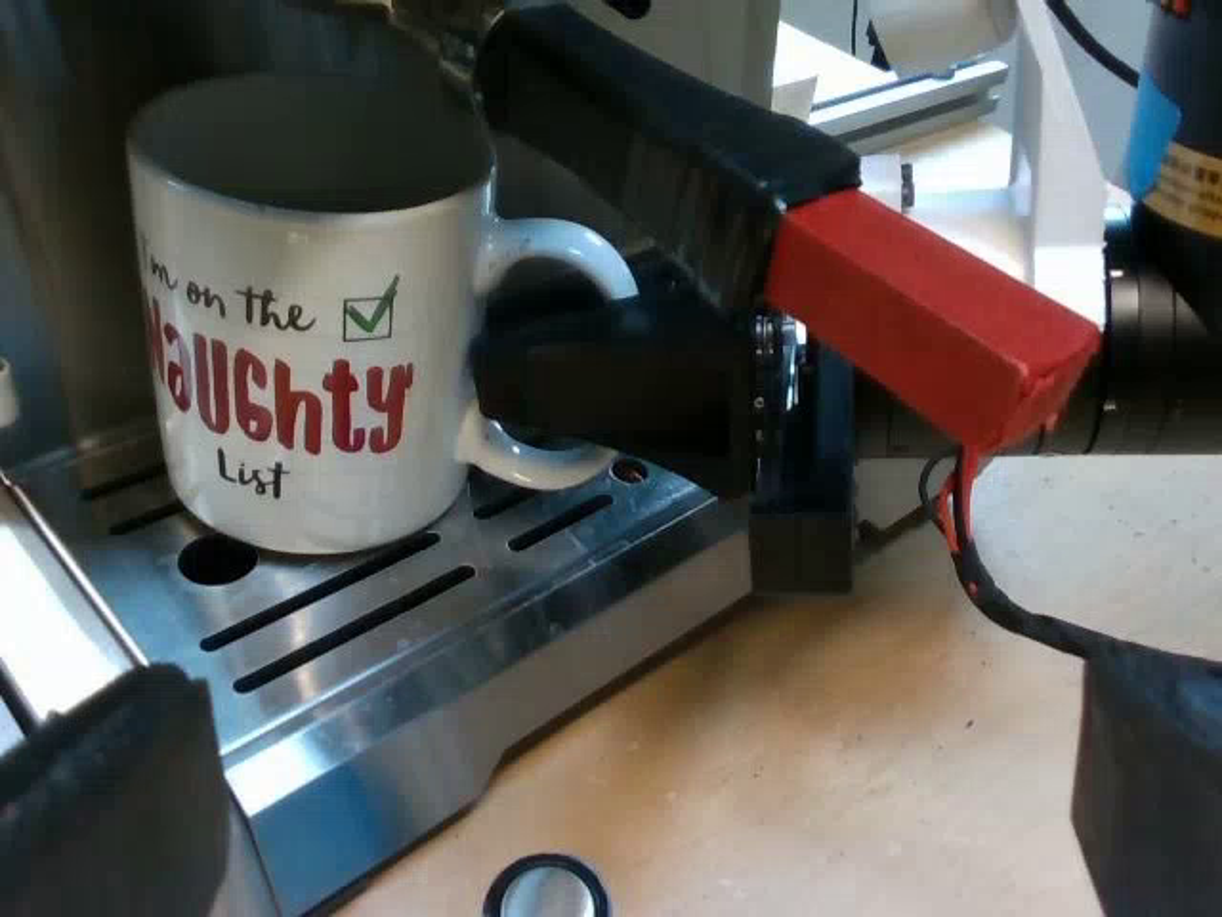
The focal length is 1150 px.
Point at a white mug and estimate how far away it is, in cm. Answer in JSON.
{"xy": [325, 247], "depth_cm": 23.6}
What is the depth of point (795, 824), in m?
0.319
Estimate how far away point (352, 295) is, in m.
0.244
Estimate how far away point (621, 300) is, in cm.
26.4
